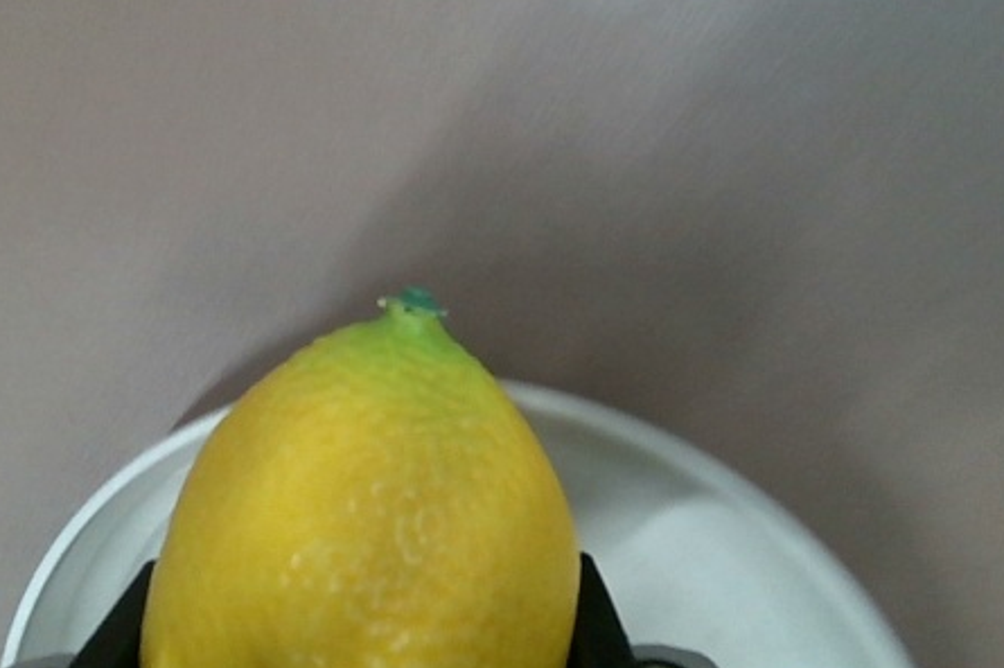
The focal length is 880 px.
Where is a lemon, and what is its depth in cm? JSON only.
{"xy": [364, 596], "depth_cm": 10.2}
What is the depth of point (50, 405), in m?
0.215
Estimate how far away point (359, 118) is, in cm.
18.8
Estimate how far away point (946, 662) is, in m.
0.184
